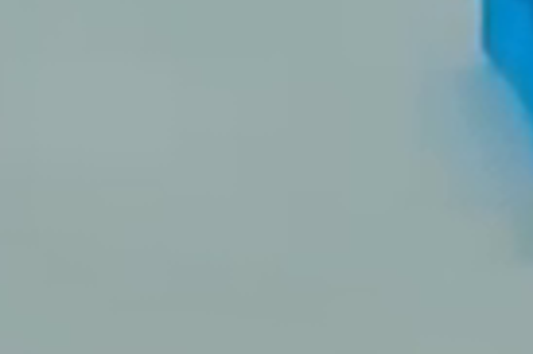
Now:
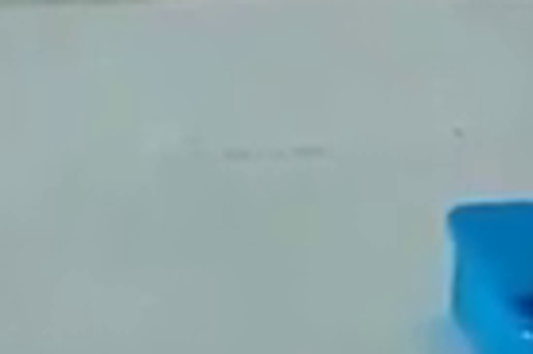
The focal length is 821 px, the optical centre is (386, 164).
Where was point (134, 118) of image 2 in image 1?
out of view
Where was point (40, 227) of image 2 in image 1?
[45, 17]
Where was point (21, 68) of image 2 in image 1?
out of view
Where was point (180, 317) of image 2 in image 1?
[197, 85]
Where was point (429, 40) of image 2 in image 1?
out of view
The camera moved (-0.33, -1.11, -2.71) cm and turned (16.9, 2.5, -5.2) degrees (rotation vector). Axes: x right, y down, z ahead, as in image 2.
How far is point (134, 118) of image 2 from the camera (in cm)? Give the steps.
In image 1: out of view, so can't triangulate
Depth ≈ 64.7 cm
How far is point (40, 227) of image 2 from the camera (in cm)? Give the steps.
In image 1: (45, 17)
Lens distortion: too large to triangulate
Depth ≈ 46.9 cm
